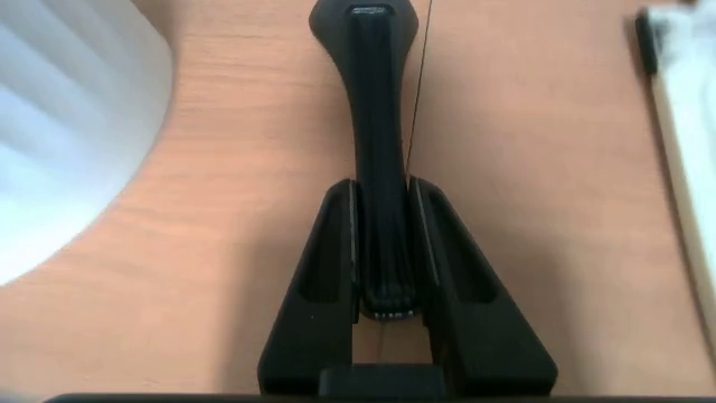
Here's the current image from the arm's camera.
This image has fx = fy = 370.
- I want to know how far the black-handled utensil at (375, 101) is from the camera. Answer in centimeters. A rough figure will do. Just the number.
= 13
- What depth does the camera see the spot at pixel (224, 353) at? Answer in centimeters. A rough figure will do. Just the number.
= 12
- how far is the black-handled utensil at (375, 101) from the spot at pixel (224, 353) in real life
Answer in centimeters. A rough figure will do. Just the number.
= 10
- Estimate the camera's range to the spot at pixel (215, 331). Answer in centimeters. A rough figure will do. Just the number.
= 13
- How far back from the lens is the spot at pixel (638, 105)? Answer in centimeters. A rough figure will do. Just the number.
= 14
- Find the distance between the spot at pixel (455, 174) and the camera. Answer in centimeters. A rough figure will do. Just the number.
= 14
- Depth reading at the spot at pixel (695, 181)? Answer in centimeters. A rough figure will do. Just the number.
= 12
